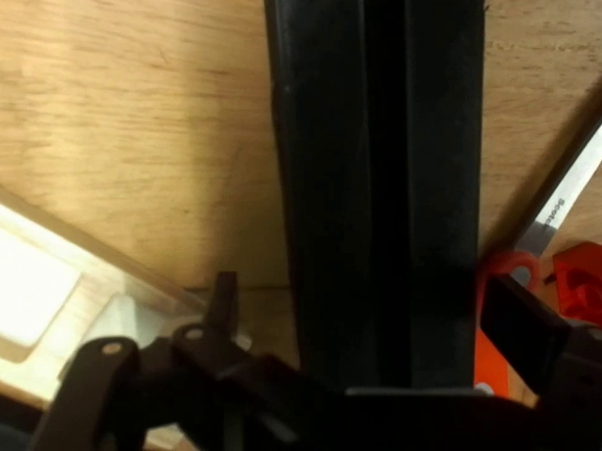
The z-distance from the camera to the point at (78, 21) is 134 millimeters.
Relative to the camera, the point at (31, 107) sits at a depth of 137 millimeters.
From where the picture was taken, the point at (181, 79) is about 147 millimeters away.
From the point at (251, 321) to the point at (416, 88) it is 102 millimeters.
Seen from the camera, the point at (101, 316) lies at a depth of 151 millimeters.
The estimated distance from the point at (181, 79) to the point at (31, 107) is 47 millimeters.
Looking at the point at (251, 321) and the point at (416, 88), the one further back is the point at (251, 321).
